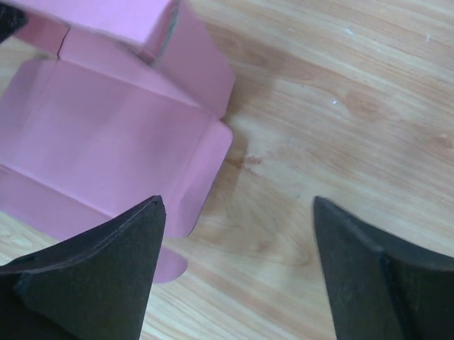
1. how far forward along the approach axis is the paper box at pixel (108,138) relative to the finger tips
approx. 5.6 cm
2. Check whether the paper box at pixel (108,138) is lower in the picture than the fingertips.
no
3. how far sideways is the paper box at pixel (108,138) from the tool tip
left by 7.7 cm
